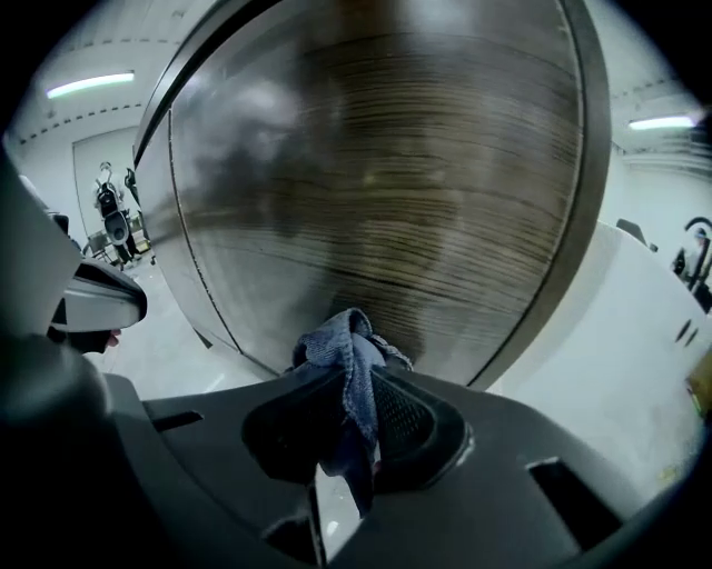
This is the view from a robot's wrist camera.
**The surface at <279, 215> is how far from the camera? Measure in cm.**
15.6 centimeters

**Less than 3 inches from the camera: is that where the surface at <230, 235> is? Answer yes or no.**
no

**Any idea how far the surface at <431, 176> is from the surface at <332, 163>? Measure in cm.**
7.7 centimeters

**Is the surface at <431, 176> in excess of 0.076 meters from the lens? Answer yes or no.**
yes

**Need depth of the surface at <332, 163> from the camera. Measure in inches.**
4.7 inches

